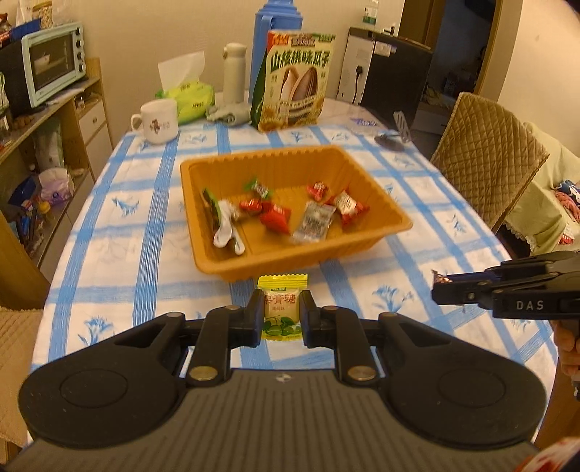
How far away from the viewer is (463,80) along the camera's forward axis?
10.707 feet

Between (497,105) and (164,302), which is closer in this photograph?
(164,302)

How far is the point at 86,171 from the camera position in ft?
3.138

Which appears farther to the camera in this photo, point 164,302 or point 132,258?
point 132,258

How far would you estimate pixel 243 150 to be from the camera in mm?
546

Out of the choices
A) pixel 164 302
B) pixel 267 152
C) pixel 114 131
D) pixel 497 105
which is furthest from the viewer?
pixel 114 131

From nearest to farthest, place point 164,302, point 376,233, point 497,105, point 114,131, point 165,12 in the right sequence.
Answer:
point 164,302 < point 376,233 < point 497,105 < point 165,12 < point 114,131

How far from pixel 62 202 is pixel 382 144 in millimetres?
1138

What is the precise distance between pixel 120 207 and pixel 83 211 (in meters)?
0.077

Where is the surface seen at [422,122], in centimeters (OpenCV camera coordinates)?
(175.8, -135.2, 290.3)

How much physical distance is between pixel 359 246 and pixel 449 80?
4617 mm

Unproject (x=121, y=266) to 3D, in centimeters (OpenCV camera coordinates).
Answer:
(-21.2, 4.9, 30.9)

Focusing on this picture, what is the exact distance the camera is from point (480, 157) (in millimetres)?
779

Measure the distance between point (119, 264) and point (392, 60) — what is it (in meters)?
1.152

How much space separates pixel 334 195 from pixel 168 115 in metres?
0.384

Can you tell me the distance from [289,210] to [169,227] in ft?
0.596

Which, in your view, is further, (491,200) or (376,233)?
(491,200)

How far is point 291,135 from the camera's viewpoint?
62.3 cm

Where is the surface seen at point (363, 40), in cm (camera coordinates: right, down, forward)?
(34.5, -81.2, 92.1)

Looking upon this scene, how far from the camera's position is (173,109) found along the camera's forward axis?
1.667 feet

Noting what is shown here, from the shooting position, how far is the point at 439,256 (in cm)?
38.6

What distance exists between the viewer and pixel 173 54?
1.000 meters

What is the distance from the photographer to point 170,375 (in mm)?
56
